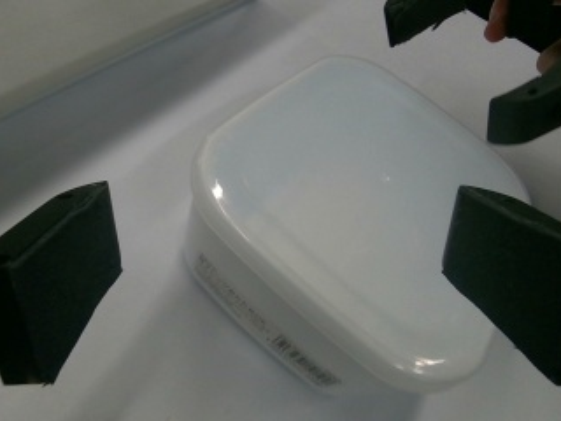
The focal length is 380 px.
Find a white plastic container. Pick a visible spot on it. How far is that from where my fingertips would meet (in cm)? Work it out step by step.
Where the fingertips would meet: at (290, 217), depth ≈ 11.2 cm
White plastic container: at (340, 218), depth ≈ 13.3 cm
Ahead = object depth - fingertip depth = 13.3 - 11.2 = 2.1 cm
Right of the fingertips ≈ 2.0 cm
Down from the fingertips ≈ 0.1 cm
Straight-line distance = √(ahead² + right² + down²) = √(2.1² + 2.0² + 0.1²) = 2.9 cm
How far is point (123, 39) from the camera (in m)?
0.22
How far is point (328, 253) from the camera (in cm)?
12.3
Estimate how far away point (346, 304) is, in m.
0.12
